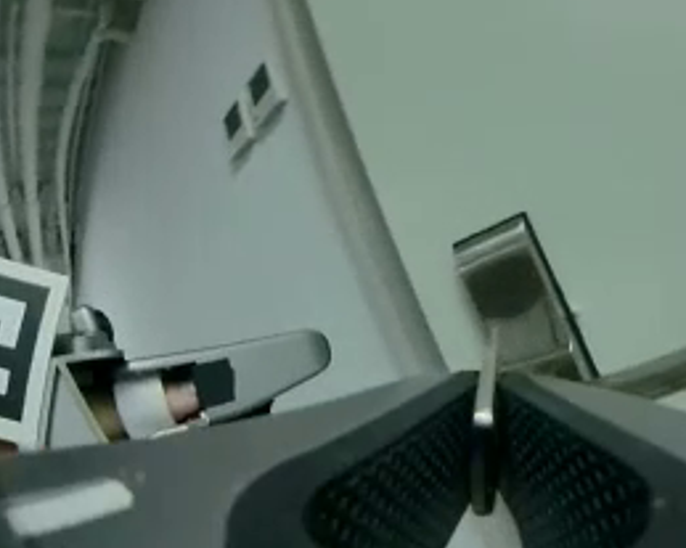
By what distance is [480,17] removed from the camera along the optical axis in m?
0.244

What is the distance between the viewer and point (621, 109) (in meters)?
0.190

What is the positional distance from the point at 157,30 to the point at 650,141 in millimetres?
1173

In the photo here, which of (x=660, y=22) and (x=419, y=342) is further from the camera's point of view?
(x=419, y=342)

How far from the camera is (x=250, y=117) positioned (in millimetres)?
636

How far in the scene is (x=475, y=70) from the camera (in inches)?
10.20

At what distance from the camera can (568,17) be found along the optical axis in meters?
0.197

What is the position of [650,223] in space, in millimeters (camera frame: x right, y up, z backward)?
(186, 24, -195)

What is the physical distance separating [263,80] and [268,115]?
5.4 centimetres

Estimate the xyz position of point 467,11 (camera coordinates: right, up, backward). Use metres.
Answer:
(0.083, 0.199, -0.251)

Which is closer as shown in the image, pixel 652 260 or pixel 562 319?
pixel 652 260

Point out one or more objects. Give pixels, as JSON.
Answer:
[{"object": "thin silver metal key", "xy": [486, 432]}]

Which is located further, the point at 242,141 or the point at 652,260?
the point at 242,141

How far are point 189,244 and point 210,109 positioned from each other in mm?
333

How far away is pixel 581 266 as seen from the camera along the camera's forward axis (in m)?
0.237

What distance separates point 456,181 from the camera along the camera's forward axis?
0.295 meters

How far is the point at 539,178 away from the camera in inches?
9.63

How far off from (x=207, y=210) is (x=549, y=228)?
73.2cm
